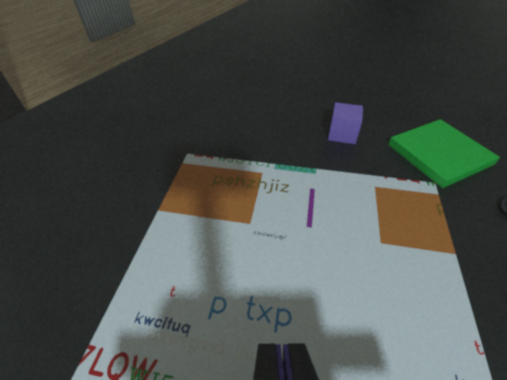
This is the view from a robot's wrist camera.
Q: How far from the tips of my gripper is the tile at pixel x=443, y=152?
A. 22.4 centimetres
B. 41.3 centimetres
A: A
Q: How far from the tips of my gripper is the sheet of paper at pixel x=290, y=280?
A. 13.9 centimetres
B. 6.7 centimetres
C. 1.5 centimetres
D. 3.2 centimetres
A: B
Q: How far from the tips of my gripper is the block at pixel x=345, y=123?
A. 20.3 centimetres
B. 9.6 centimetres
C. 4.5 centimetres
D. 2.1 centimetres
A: A
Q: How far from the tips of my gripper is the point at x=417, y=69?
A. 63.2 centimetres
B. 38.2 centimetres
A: B
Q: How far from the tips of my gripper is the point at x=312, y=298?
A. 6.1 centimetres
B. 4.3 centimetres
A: A
